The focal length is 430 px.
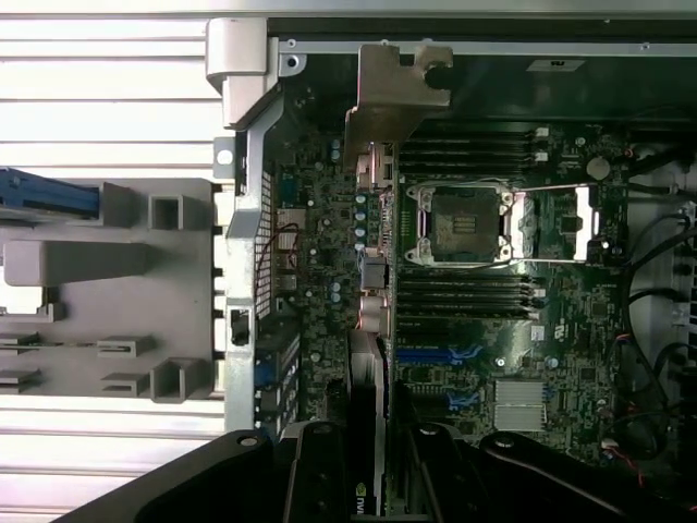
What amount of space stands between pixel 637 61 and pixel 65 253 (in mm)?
367

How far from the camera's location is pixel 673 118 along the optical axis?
0.351 meters

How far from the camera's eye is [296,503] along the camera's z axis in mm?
74

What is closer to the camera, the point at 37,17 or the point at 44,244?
the point at 44,244

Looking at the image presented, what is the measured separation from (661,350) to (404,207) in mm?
249

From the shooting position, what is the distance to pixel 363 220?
0.378m

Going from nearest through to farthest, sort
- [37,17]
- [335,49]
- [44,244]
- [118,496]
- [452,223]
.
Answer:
1. [118,496]
2. [335,49]
3. [44,244]
4. [452,223]
5. [37,17]

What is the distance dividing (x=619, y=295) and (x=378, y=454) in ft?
1.116

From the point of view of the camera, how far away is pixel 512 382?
377mm

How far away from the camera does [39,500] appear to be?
16.63 inches

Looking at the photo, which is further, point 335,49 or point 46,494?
point 46,494

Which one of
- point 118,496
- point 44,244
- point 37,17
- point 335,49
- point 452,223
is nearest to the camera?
point 118,496

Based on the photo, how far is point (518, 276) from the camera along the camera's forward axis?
37.4 cm

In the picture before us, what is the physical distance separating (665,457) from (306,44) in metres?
0.434

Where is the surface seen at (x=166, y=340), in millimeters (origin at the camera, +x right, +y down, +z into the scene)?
(-173, 70, 406)

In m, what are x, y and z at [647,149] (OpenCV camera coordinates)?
(0.270, -0.105, 0.382)

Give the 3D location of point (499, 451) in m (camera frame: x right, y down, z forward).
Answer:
(0.035, 0.042, 0.097)

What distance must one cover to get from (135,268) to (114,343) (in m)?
0.070

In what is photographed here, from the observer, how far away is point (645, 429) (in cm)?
37.4

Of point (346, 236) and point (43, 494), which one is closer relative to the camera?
point (346, 236)

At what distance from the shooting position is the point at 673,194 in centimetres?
38.2

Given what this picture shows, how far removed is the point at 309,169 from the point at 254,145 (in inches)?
5.37

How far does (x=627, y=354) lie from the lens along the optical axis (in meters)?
0.379
